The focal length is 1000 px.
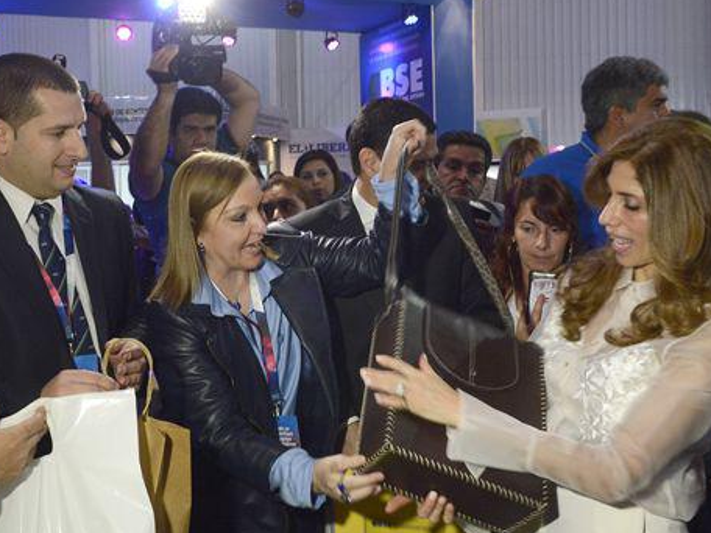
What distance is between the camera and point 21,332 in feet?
7.92

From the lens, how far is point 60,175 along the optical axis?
2595mm

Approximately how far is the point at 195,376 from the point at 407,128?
2.85 ft

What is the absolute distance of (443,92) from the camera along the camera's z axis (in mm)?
8361

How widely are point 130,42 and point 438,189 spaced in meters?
15.9

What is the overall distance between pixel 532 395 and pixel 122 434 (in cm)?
85

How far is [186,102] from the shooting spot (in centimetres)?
511

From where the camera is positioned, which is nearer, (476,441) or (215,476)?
(476,441)

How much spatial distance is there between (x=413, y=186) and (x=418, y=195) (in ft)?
0.13

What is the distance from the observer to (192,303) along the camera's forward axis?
256cm

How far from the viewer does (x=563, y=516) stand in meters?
2.17

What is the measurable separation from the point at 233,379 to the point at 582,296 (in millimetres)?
873

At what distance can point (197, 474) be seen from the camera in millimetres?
2662

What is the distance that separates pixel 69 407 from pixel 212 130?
10.8ft

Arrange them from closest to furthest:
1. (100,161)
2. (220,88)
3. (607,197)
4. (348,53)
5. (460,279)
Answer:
(607,197) < (460,279) < (100,161) < (220,88) < (348,53)

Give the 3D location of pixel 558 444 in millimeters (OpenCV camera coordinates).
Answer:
(390, 344, 1949)

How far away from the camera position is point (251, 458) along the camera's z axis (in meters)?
2.39

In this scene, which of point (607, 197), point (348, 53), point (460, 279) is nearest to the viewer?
point (607, 197)

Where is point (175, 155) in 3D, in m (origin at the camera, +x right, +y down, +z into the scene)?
(-0.93, -0.58, 5.11)

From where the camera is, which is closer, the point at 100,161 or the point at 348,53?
the point at 100,161

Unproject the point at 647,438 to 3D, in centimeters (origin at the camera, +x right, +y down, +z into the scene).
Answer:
(54, 32, 190)

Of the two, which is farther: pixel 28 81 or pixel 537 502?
pixel 28 81

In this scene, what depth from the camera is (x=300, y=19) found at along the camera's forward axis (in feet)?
27.3
